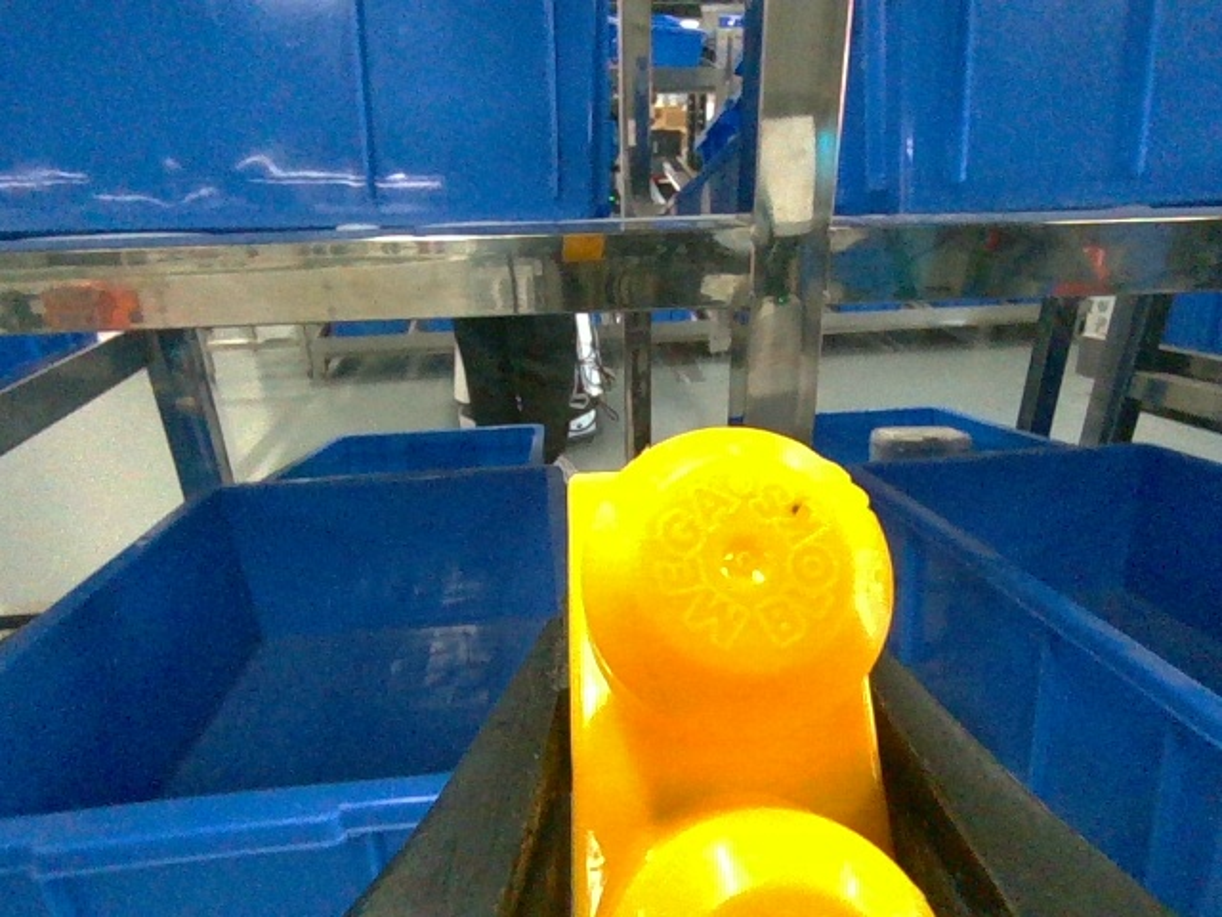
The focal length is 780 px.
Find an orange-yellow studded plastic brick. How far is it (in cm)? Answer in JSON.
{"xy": [732, 564], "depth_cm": 6.4}
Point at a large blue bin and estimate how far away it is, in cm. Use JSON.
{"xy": [188, 113], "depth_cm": 40.9}
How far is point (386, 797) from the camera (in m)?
0.333
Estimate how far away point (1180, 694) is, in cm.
38.5
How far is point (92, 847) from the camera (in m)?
0.319
